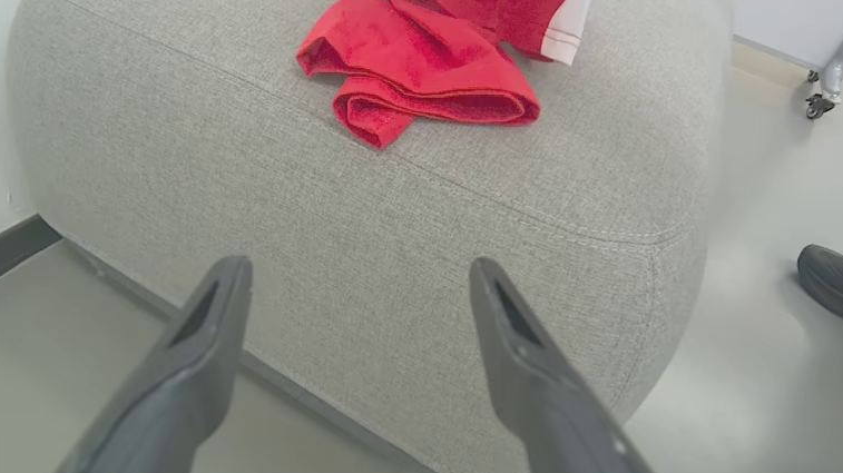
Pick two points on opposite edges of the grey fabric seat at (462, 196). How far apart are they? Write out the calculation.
Physical size ≈ 52.9 cm
Edge pixels: (30, 182), (704, 204)
Size in pixels = √((704 − 30)² + (204 − 182)²) = 674 px
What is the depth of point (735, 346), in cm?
71.6
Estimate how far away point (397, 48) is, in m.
0.346
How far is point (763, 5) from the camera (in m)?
1.407
